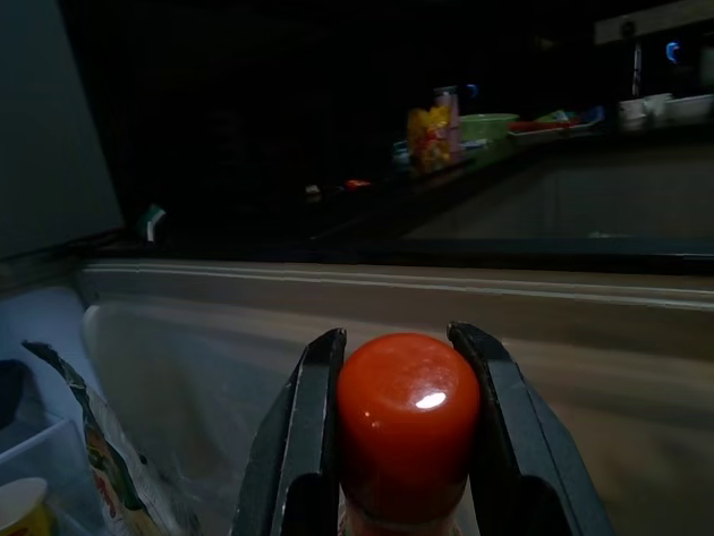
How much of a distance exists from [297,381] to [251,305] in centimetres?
24.7

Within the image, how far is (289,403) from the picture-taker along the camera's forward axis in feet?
0.248

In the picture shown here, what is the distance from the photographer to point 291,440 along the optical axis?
2.74 inches

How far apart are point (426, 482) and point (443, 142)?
1210mm

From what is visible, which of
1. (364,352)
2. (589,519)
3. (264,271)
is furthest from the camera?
(264,271)

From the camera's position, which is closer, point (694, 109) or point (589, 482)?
point (589, 482)

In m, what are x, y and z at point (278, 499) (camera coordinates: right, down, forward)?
(-0.011, 0.032, 0.063)

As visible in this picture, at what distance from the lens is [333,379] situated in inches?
3.25

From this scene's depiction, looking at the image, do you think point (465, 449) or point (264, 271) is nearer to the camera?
point (465, 449)

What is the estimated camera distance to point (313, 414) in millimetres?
73

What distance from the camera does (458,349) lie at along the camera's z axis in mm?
92

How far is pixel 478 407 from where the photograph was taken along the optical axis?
0.076 meters

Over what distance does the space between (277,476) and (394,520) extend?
0.027 m

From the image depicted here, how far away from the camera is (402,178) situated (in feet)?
3.149

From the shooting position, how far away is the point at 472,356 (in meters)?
0.086

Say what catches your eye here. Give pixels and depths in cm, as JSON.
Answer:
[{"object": "cap", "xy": [407, 409], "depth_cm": 7.2}]

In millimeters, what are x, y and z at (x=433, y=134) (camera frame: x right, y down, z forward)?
(200, -353, 1197)
